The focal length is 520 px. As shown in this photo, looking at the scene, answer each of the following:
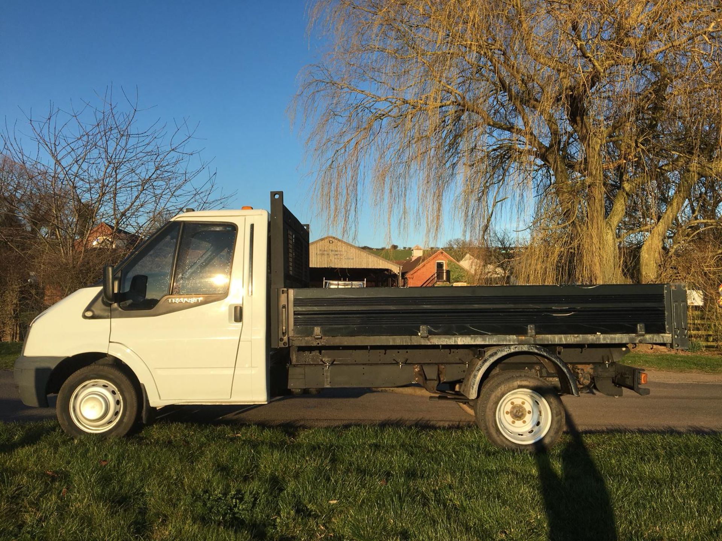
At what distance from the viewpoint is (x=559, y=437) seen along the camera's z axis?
16.1 feet

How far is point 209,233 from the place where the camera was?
510 cm

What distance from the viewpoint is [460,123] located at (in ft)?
27.3

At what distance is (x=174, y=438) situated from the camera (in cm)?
511

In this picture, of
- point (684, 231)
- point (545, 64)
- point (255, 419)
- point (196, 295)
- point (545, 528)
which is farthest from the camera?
point (684, 231)

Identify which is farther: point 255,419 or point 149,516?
point 255,419

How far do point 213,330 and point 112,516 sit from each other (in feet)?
6.13

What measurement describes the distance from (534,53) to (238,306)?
20.2ft

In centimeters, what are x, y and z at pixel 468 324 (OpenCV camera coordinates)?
(101, 50, 487)

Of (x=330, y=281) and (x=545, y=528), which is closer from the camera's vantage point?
(x=545, y=528)

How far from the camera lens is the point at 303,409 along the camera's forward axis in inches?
288

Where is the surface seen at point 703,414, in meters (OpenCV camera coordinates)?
(4.72, 1.98, 7.15)

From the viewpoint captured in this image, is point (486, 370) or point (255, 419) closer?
point (486, 370)

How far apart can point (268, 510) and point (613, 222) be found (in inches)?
307

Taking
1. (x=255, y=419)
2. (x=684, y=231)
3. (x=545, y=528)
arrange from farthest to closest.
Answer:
1. (x=684, y=231)
2. (x=255, y=419)
3. (x=545, y=528)

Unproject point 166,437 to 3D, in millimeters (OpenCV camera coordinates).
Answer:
(-1940, 1660, 5164)

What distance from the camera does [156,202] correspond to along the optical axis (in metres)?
12.2

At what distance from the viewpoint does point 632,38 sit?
7793 millimetres

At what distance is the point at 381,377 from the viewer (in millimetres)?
5152

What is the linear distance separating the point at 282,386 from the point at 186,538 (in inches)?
88.7

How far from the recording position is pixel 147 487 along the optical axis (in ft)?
12.5

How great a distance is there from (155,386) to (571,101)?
7410 mm

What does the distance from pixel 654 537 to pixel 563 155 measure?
6.94 metres
